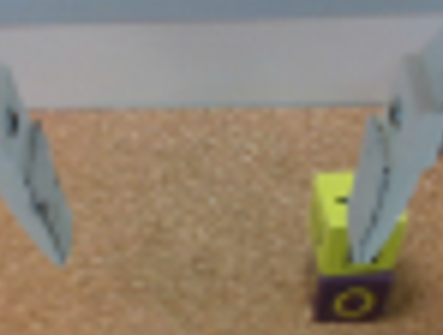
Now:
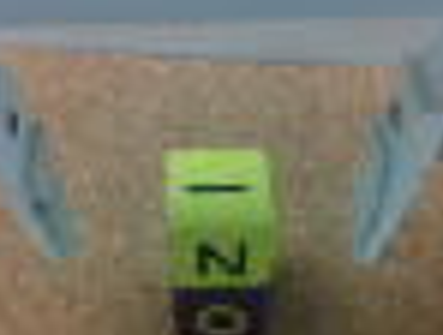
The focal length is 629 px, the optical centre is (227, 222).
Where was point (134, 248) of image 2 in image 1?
[265, 256]
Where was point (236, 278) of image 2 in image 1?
[370, 266]
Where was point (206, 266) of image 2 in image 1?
[350, 257]
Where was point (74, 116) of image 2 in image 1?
[194, 159]
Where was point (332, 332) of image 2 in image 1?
[432, 309]
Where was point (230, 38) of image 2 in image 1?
[308, 90]
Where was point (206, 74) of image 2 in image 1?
[291, 120]
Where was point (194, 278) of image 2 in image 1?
[339, 267]
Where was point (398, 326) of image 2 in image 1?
out of view
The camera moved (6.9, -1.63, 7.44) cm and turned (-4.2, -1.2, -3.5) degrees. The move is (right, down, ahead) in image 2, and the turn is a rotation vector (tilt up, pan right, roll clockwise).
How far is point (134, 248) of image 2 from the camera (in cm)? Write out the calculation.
Same point in image 1: (265, 256)
Lens distortion: small
Corrected for the turn = (265, 256) rotated by (4.2, 1.2, 3.5) degrees = (277, 213)
Parallax in x = 277 − 134 = 143 px
Pixels from centre = 277 − 227 = 50 px
Depth = (focal length × move right − pixels from centre × move ahead) / parallax = (629 × 6.9 − 50 × 7.44) / 143 = (4340.1 − 372) / 143 = 3968.1 / 143 = 27.7 cm
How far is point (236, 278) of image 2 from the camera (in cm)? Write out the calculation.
Same point in image 1: (370, 266)
Lens distortion: small
Corrected for the turn = (370, 266) rotated by (4.2, 1.2, 3.5) degrees = (382, 229)
Parallax in x = 382 − 236 = 146 px
Pixels from centre = 382 − 227 = 155 px
Depth = (focal length × move right − pixels from centre × move ahead) / parallax = (629 × 6.9 − 155 × 7.44) / 146 = (4340.1 − 1153.2) / 146 = 3186.9 / 146 = 21.8 cm
